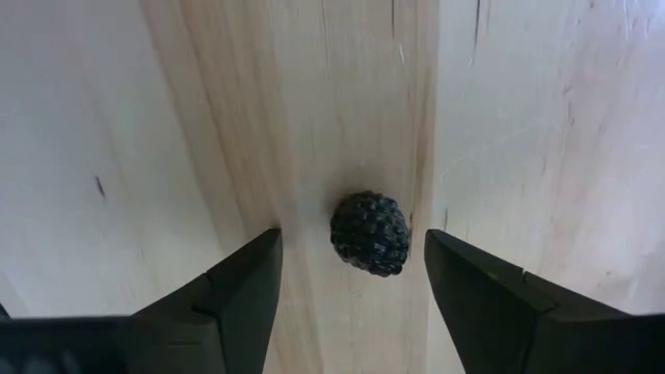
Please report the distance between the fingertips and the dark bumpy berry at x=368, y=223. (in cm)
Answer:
1.8
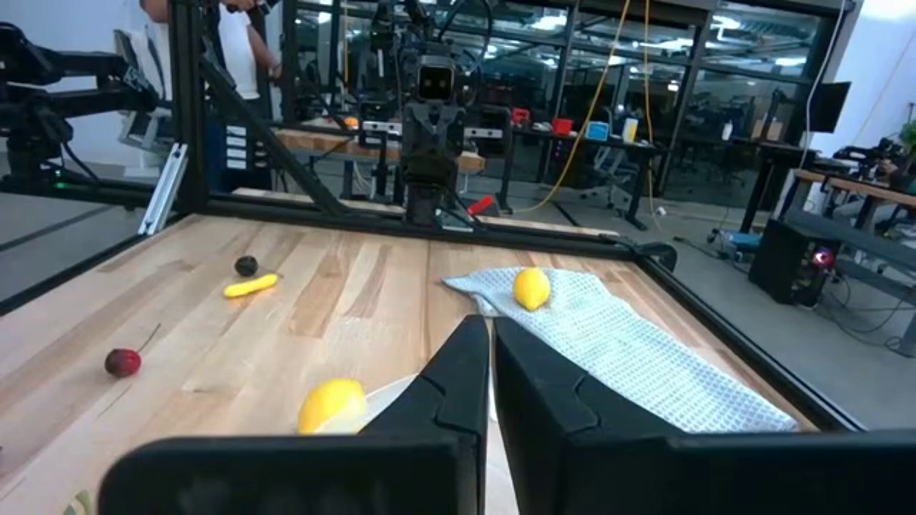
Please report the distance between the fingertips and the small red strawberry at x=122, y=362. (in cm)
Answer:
36.0
